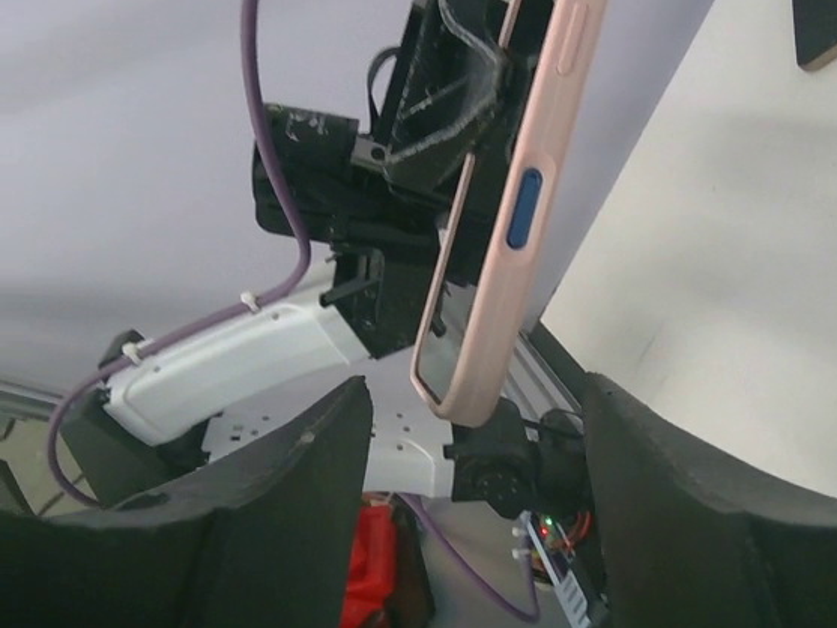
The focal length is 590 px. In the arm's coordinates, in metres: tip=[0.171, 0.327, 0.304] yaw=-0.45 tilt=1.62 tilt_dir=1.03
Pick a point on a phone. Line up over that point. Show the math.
Phone: at (472, 317)
Going straight down, the gripper lands at: (477, 387)
Error right in the picture ≈ 0.021 m
Error up in the picture ≈ 0.000 m
Picture right, in the arm's axes = (cos(yaw), sin(yaw)) = (cos(-0.45), sin(-0.45)) = (0.900, -0.435)
Picture up, in the arm's axes = (-sin(yaw), cos(yaw)) = (0.435, 0.900)
Move = error right · picture right + error up · picture up = 0.021 · (0.900, -0.435) + 0.000 · (0.435, 0.900) = (0.019, -0.009) m
Target = tip + move = (0.171, 0.327) + (0.019, -0.009) = (0.190, 0.318) m
Distance to move = √(0.019² + (-0.009)²) = 0.021 m
Already lined up (within 0.02 m)? 0.021 ≥ 0.02, so no
